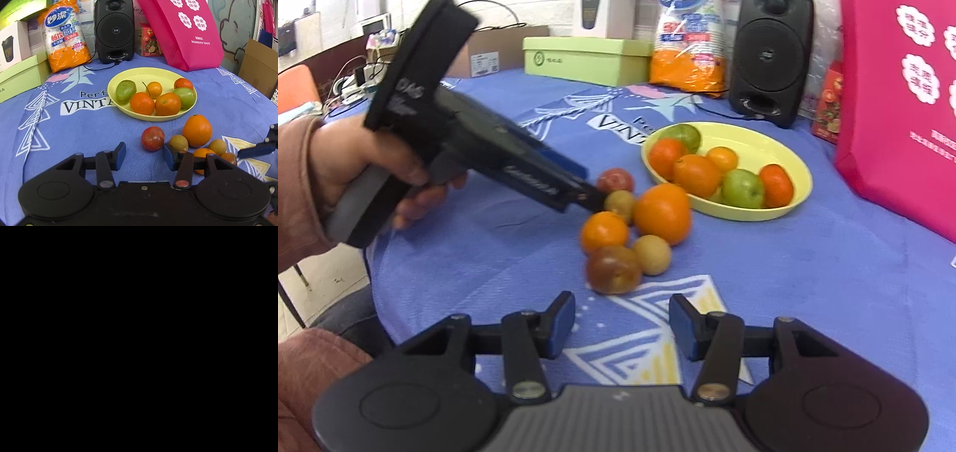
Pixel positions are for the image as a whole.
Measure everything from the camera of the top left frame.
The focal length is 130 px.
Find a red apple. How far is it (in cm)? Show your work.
Position in the image: (152, 138)
Edges: (152, 126), (152, 151)
Size in pixels = 151 - 126 = 25 px
True size ≈ 3.2 cm
Distance = focal length * true size / size in pixels = 130 * 3.2 / 25 = 16.6 cm
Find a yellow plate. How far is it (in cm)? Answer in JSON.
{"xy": [161, 118], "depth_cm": 19.6}
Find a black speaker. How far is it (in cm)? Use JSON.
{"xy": [114, 31], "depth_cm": 32.9}
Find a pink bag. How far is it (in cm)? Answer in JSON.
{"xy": [187, 33], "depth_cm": 35.1}
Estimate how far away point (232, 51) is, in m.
0.783
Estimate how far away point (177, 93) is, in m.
0.221
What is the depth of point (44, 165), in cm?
12.6
